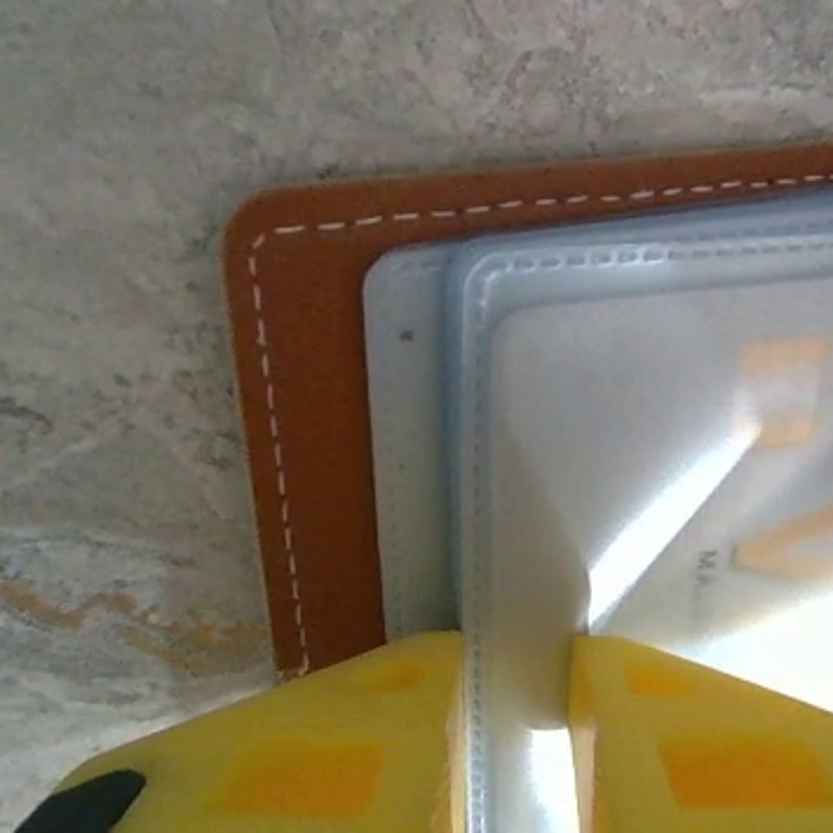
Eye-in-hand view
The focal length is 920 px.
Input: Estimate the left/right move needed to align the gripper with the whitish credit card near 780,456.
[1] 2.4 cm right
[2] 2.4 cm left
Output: 1
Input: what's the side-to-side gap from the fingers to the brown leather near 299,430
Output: 2.0 cm left.
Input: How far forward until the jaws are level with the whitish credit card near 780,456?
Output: 0.6 cm.
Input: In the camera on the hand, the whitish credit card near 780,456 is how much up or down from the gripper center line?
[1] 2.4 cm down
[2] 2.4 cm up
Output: 2
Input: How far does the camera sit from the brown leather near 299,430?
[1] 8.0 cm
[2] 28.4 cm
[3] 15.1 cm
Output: 1
